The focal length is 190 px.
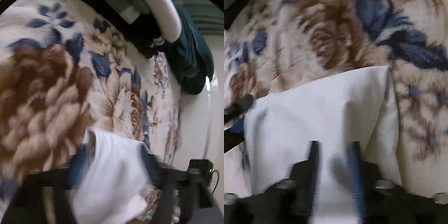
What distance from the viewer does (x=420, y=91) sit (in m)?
0.147

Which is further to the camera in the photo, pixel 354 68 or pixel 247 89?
pixel 247 89

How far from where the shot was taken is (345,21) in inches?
7.49

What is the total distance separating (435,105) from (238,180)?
1.245 ft

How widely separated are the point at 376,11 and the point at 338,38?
5.0 cm

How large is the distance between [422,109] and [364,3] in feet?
0.389

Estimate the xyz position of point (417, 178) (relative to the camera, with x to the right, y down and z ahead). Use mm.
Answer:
(67, 56, 147)

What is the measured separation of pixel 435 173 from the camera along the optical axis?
0.137m

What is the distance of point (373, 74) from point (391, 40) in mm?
35

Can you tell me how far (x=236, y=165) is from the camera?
351 millimetres

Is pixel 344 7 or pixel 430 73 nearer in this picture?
pixel 430 73

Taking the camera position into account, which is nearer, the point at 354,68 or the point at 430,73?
the point at 430,73

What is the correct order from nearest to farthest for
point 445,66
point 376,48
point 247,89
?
point 445,66, point 376,48, point 247,89

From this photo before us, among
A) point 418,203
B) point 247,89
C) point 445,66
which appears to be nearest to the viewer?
point 418,203

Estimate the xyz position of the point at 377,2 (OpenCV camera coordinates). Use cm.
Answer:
(4.1, -10.5, 16.6)

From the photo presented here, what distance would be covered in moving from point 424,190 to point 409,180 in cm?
1.6

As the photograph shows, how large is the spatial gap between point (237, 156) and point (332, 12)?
311mm

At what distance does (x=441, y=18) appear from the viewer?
13.0 centimetres

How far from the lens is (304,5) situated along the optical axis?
0.226 m

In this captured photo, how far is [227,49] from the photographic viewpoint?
37.7 centimetres

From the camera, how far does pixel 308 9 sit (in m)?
0.222

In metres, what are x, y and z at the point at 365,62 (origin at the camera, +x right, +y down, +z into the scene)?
(0.027, -0.046, 0.179)

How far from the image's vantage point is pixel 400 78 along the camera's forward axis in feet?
0.518
